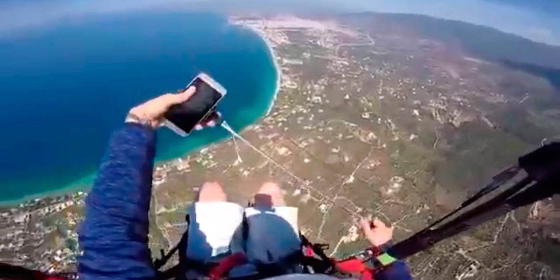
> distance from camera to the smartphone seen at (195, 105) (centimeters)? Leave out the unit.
205.1
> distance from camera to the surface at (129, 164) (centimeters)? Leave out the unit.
171.9
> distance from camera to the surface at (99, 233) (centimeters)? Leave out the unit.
166.6
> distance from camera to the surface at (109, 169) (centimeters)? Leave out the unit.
171.3
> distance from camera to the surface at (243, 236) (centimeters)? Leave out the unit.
235.9
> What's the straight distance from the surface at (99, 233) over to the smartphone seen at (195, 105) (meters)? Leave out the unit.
0.463
